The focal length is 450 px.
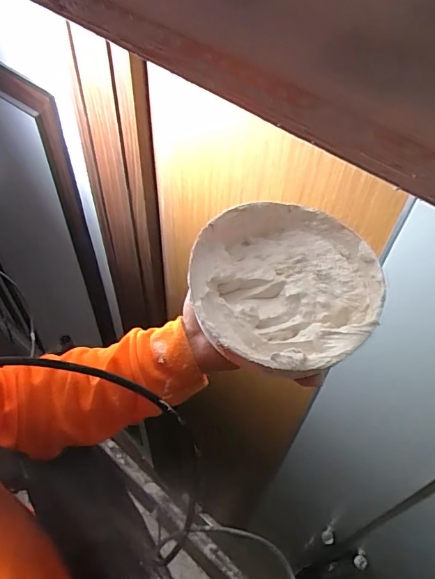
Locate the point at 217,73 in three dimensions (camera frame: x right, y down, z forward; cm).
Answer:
(0.0, -11.6, 24.1)

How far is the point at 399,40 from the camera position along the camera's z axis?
174 mm

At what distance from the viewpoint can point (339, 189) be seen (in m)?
0.681

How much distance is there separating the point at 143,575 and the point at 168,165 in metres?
0.723

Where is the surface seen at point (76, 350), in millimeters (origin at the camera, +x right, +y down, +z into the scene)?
(-144, 62, 457)

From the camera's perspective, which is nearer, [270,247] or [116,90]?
[270,247]

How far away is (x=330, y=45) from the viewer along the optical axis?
192mm

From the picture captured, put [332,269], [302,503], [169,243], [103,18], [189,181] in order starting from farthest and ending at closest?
[302,503], [169,243], [189,181], [332,269], [103,18]

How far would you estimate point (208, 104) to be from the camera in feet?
2.612

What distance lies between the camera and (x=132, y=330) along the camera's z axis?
45.5 centimetres

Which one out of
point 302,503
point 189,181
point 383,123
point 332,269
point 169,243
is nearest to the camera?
point 383,123

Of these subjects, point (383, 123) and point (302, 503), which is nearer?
point (383, 123)

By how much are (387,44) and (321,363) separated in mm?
232

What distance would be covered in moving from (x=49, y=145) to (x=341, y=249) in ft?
3.054

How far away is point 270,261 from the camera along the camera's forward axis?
0.445 metres

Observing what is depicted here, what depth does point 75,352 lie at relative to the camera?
456 millimetres

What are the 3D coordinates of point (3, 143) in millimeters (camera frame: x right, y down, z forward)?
(-581, -396, 1214)

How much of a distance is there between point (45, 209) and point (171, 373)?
1.029 m

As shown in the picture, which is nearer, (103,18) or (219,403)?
(103,18)

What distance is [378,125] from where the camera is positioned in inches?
7.78

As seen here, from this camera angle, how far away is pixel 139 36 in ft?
0.853

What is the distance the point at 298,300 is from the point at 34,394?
0.871 feet

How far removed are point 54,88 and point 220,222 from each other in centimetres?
73.3
